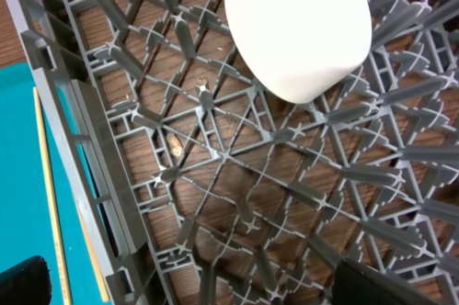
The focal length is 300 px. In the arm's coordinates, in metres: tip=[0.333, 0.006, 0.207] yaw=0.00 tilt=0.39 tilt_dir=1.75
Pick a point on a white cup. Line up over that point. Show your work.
White cup: at (299, 40)
Going straight down, the gripper lands at: (206, 190)
Error right in the image ~ 0.058 m
Error up in the image ~ 0.105 m
Image right, in the arm's axes = (cos(yaw), sin(yaw)) = (cos(0.00), sin(0.00)) = (1.000, 0.000)
Image up, in the arm's axes = (-sin(yaw), cos(yaw)) = (0.000, 1.000)
Move = error right * image right + error up * image up = 0.058 * (1.000, 0.000) + 0.105 * (0.000, 1.000) = (0.058, 0.105) m
New position = tip + move = (0.333, 0.006) + (0.058, 0.105) = (0.391, 0.111) m
Length of the move = sqrt(0.058**2 + 0.105**2) = 0.120 m
Already lined up (within 0.02 m)? 0.120 >= 0.02, so no
